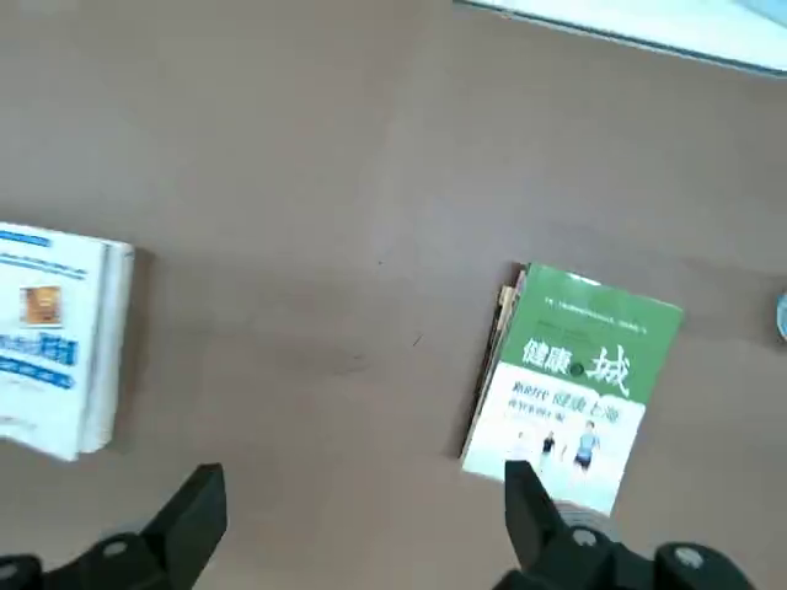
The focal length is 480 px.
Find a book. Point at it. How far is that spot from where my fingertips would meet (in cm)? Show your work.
Where the fingertips would meet: at (369, 463), depth ≈ 15.6 cm
Book: at (64, 282), depth ≈ 51.2 cm
Forward = object depth − fingertip depth = 51.2 − 15.6 = 35.6 cm
Right of the fingertips ≈ -35.0 cm
Down from the fingertips ≈ -7.1 cm
Distance = √(forward² + right² + down²) = √(35.6² + (-35.0)² + (-7.1)²) = 50.4 cm
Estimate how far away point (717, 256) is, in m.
0.55
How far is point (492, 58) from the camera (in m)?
0.53
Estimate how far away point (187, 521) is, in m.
0.11
